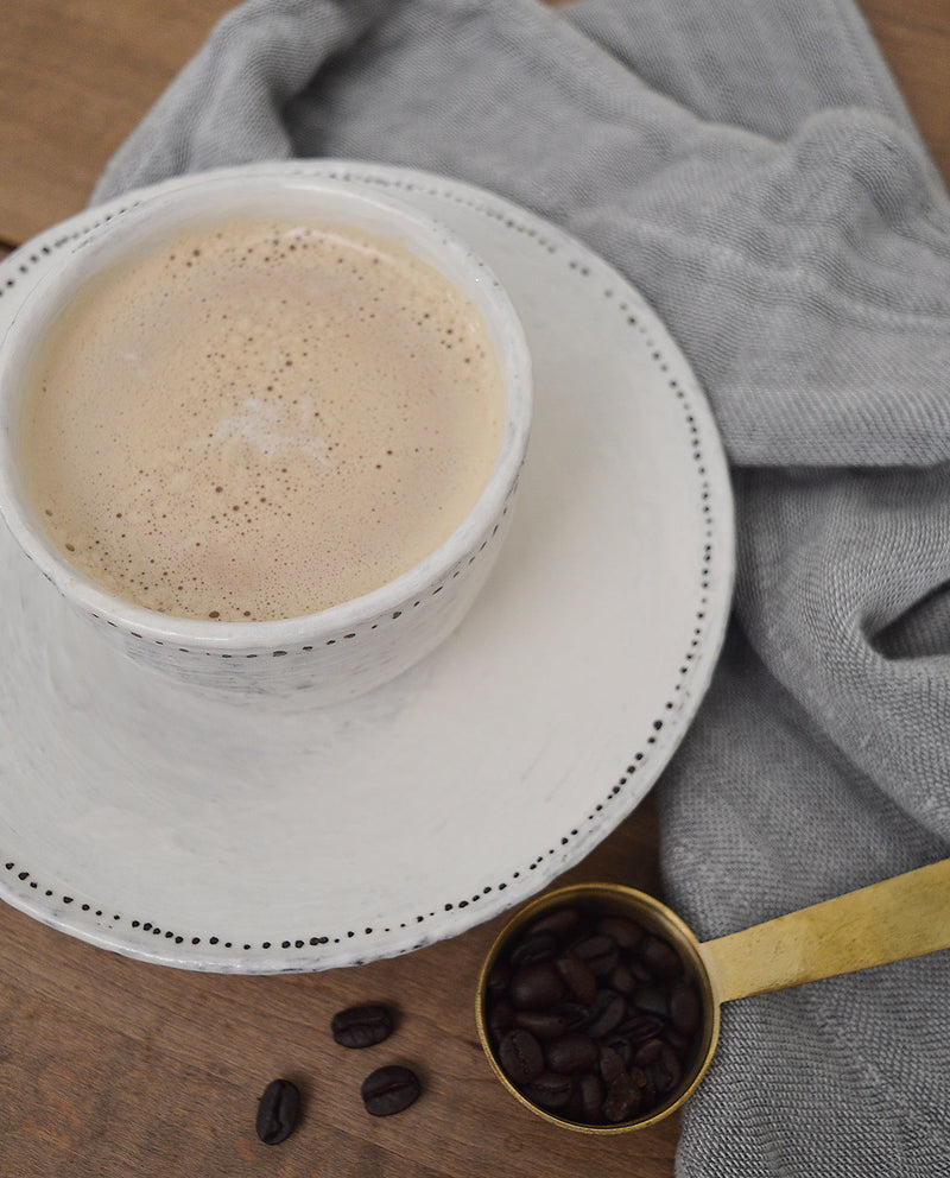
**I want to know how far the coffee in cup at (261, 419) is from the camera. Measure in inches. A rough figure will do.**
About 10 inches

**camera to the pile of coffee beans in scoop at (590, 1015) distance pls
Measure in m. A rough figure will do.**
About 0.26 metres

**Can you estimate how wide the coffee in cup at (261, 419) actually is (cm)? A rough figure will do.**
About 8 centimetres

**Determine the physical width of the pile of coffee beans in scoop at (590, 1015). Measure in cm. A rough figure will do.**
About 4 centimetres

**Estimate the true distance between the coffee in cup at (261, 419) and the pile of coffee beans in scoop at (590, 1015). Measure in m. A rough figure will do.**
About 0.12 metres

